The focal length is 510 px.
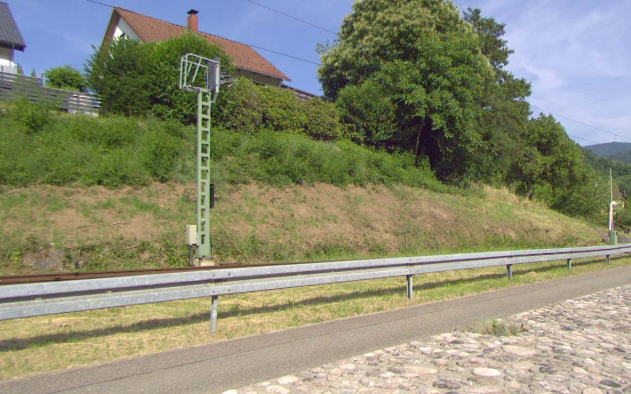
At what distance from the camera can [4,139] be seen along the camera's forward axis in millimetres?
19895

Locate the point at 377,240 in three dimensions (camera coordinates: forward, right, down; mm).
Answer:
(24257, 2972, 1996)

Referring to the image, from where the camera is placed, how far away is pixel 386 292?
371 inches

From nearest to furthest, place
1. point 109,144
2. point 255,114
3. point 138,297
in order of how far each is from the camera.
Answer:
point 138,297 → point 109,144 → point 255,114

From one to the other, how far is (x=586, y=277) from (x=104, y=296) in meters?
12.1

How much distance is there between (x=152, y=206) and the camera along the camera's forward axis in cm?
1940

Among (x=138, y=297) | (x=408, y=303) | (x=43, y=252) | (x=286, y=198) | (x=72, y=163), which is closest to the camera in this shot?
(x=138, y=297)

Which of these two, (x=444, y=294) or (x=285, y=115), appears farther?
(x=285, y=115)

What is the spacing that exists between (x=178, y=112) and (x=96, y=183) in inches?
296

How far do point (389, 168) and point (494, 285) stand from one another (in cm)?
1938

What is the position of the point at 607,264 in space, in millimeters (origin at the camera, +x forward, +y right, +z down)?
(16400, 9697, 2149)

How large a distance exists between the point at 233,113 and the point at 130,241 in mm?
12397

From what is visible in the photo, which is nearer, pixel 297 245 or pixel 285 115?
pixel 297 245

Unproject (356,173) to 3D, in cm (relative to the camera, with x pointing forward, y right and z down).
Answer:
(2894, 236, -125)

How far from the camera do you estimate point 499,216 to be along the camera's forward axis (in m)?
32.4

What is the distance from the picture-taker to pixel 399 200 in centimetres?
2832

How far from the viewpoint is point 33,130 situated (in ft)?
69.8

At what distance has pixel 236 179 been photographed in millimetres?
23627

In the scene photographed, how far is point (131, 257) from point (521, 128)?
32.3 meters

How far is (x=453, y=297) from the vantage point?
9509mm

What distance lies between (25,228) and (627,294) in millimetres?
16263

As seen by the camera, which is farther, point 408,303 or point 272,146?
point 272,146

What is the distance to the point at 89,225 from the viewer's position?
17.4 metres
